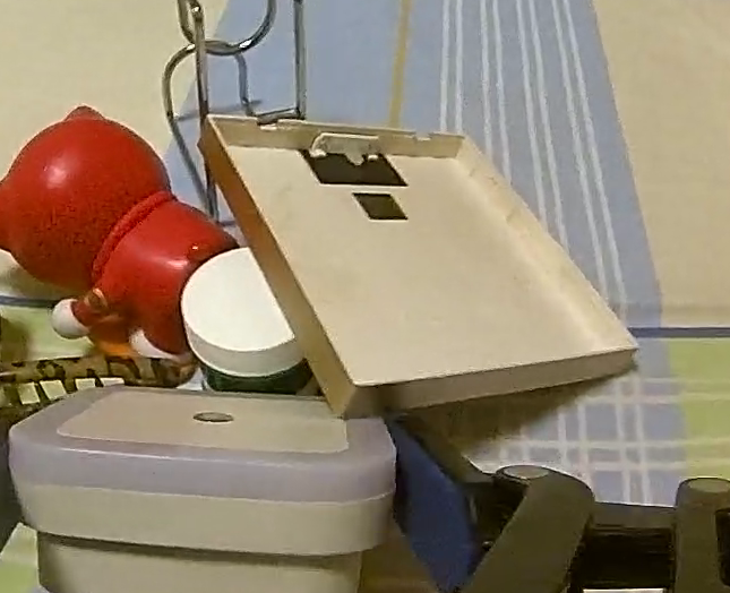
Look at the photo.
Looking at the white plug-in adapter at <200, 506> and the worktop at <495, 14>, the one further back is the worktop.
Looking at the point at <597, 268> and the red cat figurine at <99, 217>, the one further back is the point at <597, 268>.
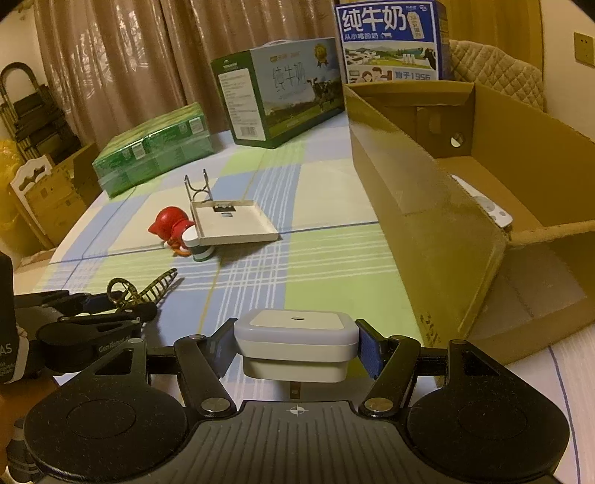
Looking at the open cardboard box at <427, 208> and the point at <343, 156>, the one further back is the point at <343, 156>.
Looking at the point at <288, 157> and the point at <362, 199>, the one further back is the point at <288, 157>.
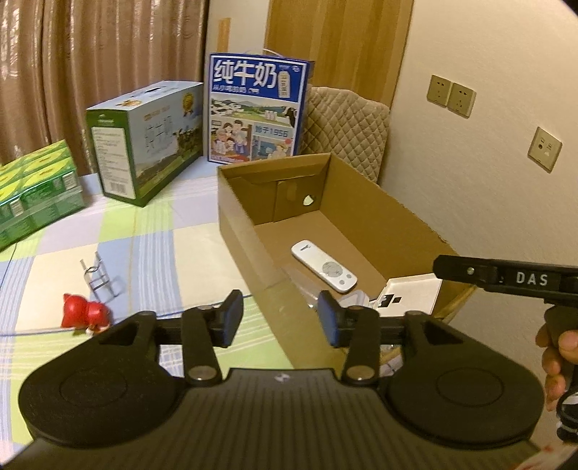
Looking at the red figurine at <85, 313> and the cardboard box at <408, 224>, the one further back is the cardboard box.
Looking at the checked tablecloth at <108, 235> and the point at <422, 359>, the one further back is the checked tablecloth at <108, 235>.
